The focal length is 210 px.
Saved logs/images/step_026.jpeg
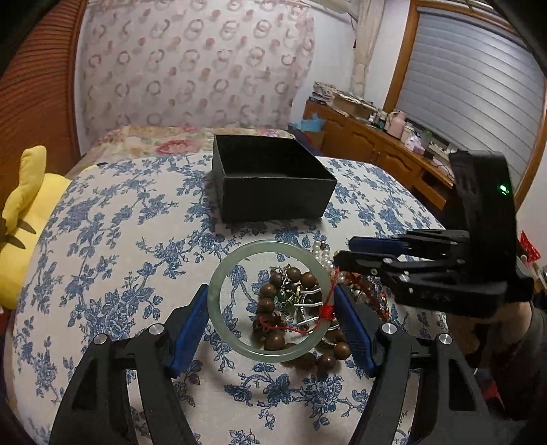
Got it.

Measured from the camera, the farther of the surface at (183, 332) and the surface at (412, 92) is the surface at (412, 92).
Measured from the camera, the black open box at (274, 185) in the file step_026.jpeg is 20.6 cm away.
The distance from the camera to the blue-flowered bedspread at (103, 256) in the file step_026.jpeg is 15.6 cm.
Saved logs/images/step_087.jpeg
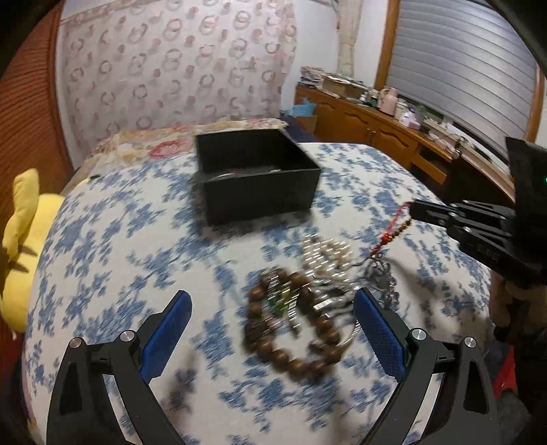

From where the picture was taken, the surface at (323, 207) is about 26.2 cm away.
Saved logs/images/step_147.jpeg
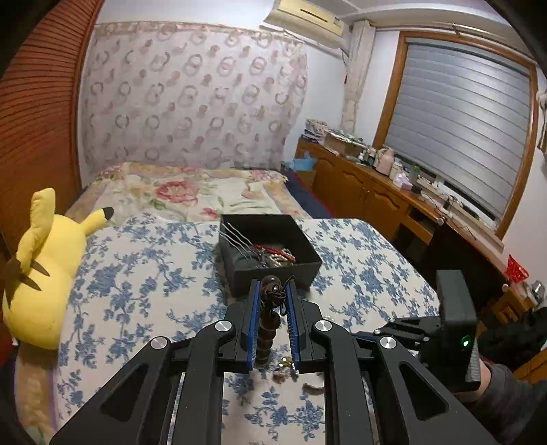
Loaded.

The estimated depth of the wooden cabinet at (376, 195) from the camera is 145.6 cm.
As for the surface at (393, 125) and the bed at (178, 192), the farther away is the surface at (393, 125).
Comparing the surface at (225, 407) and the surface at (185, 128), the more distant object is the surface at (185, 128).
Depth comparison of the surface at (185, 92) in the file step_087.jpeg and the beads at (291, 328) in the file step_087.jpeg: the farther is the surface at (185, 92) in the file step_087.jpeg.
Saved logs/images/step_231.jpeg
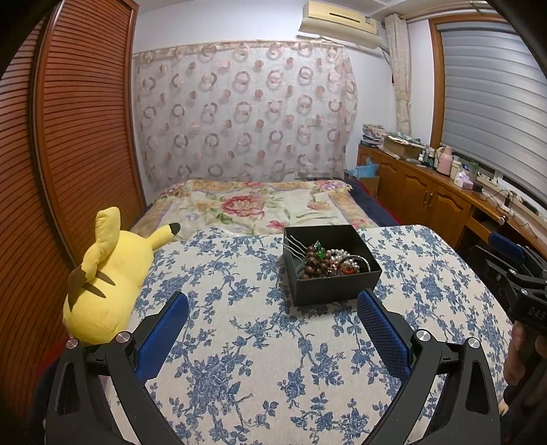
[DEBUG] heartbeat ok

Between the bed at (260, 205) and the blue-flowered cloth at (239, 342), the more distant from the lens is the bed.
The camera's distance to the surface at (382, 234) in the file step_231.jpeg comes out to 44.7 cm.
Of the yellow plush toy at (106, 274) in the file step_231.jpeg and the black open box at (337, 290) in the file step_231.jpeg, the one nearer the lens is the black open box.
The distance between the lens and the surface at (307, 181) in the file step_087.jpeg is 22.0 cm.
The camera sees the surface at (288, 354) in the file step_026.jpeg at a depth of 10.5 cm.
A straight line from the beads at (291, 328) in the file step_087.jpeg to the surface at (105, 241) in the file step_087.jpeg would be 21.7 cm long.
